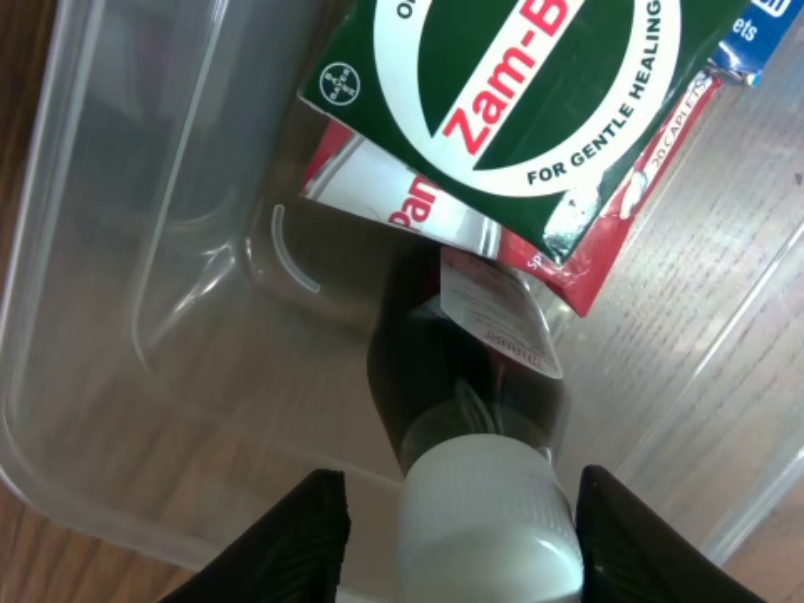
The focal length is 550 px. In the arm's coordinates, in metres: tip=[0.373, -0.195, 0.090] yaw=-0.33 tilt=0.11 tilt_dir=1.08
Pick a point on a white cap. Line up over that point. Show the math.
White cap: at (488, 546)
Where the gripper would land: (441, 494)
Error right in the picture ~ 0.006 m
Error up in the picture ~ 0.007 m (as if seen from straight overhead; perspective puts the point's pixel below the landing spot)
Picture right, in the arm's axes = (cos(yaw), sin(yaw)) = (cos(-0.33), sin(-0.33)) = (0.946, -0.324)
Picture up, in the arm's axes = (-sin(yaw), cos(yaw)) = (0.324, 0.946)
Move = error right * picture right + error up * picture up = 0.006 * (0.946, -0.324) + 0.007 * (0.324, 0.946) = (0.008, 0.005) m
New position = tip + move = (0.373, -0.195) + (0.008, 0.005) = (0.381, -0.190) m
Distance to move = sqrt(0.008**2 + 0.005**2) = 0.009 m
Lined up before the move (within 0.02 m)? 0.009 < 0.02, so yes
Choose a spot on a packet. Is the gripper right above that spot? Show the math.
Packet: at (511, 92)
Where the gripper would land: (441, 494)
Error right in the picture ~ 0.013 m
Error up in the picture ~ 0.067 m
Picture right, in the arm's axes = (cos(yaw), sin(yaw)) = (cos(-0.33), sin(-0.33)) = (0.946, -0.324)
Picture up, in the arm's axes = (-sin(yaw), cos(yaw)) = (0.324, 0.946)
Move = error right * picture right + error up * picture up = 0.013 * (0.946, -0.324) + 0.067 * (0.324, 0.946) = (0.034, 0.059) m
New position = tip + move = (0.373, -0.195) + (0.034, 0.059) = (0.407, -0.136) m
Distance to move = sqrt(0.034**2 + 0.059**2) = 0.068 m
Lined up (within 0.02 m)? 0.068 >= 0.02, so no
